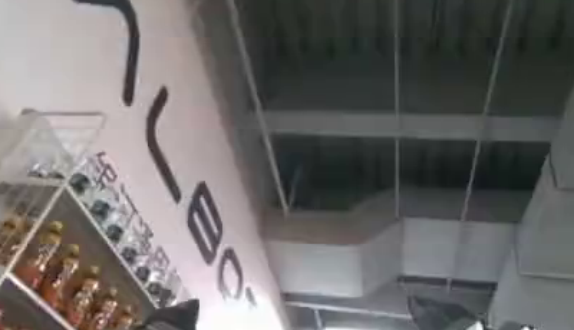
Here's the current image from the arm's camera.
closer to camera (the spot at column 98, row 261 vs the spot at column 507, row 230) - the spot at column 98, row 261
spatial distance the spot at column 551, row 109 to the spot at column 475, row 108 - 0.120 m
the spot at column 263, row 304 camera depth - 1.080 m
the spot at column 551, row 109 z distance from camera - 0.811 m
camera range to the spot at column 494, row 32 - 0.917 m
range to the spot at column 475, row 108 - 0.850 m
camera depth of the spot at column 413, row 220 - 1.084 m
